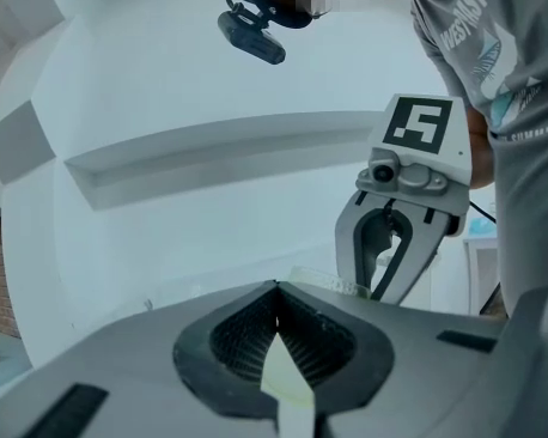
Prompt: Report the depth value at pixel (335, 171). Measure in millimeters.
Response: 687

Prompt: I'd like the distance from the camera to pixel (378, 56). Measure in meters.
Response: 0.577

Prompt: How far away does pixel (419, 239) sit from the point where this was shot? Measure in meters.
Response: 0.114

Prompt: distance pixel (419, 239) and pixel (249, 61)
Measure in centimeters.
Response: 68.3

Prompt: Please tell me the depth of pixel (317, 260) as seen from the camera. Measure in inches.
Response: 26.3

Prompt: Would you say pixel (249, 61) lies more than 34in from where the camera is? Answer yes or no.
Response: no

